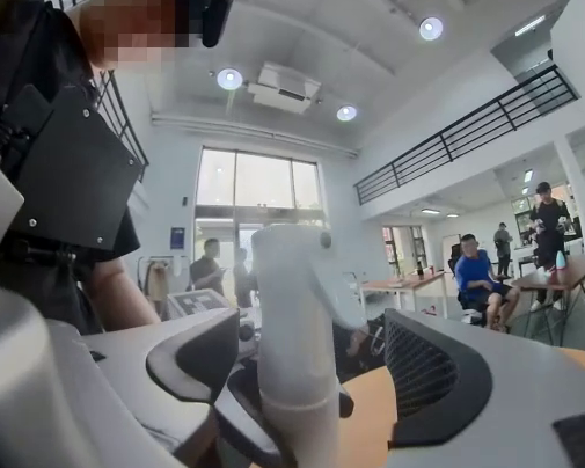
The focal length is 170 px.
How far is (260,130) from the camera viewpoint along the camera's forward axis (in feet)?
17.897

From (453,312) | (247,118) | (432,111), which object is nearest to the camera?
(453,312)

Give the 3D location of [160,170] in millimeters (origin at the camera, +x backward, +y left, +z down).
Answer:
(-4465, 4002, -1813)

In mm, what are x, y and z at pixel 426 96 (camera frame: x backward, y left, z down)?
(-3689, -4242, -4429)

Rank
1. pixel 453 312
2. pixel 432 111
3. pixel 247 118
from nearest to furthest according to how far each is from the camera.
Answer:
pixel 453 312 < pixel 432 111 < pixel 247 118

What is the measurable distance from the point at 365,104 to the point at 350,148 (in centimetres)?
198.4

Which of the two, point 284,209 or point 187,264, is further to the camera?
point 284,209

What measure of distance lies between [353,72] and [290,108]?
8.425ft

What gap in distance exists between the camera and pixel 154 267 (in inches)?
149.07

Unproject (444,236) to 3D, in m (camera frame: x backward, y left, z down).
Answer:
(-7.757, -8.487, 0.282)

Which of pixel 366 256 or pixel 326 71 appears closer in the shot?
pixel 326 71

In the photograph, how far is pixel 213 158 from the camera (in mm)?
5510

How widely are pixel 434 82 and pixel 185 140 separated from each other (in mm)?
8351

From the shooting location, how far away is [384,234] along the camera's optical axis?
7.525 m

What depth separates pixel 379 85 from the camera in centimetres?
463.6

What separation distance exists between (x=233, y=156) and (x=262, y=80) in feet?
8.919

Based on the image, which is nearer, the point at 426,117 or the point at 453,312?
the point at 453,312

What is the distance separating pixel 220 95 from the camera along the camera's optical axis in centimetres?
487.9

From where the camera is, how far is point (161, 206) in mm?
4351

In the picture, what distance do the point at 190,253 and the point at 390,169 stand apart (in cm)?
704.9

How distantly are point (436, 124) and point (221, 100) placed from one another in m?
7.202

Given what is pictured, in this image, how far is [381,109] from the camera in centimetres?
522.8

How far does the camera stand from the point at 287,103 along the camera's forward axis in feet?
15.913
